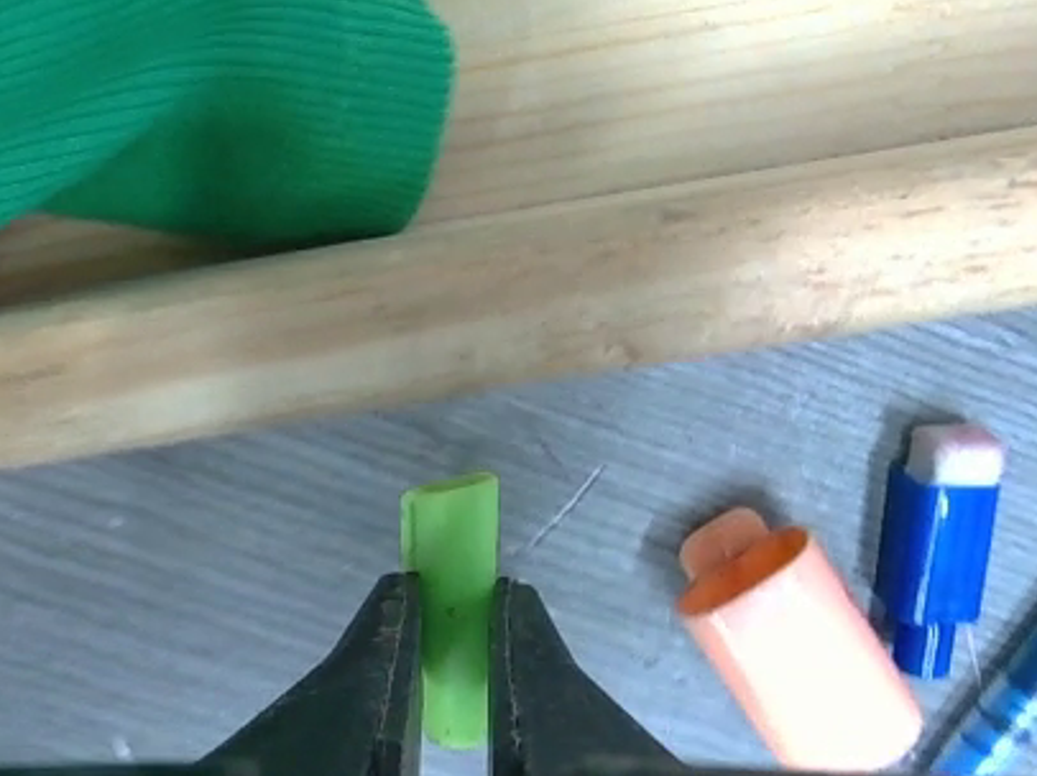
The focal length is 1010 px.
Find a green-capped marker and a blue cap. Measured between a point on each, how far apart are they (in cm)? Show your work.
Green-capped marker: pixel (450, 516), depth: about 13.5 cm
Blue cap: pixel (938, 524), depth: about 15.0 cm
Gap in the image plane: about 7.3 cm
Depth gap = 15.0 - 13.5 = 1.5 cm
Straight-line distance = sqrt(gap in the image plane^2 + depth gap^2) = sqrt(7.3^2 + 1.5^2) = 7.5 cm
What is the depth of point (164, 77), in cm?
10.1
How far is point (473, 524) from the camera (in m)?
0.136
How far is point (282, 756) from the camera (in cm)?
8.2
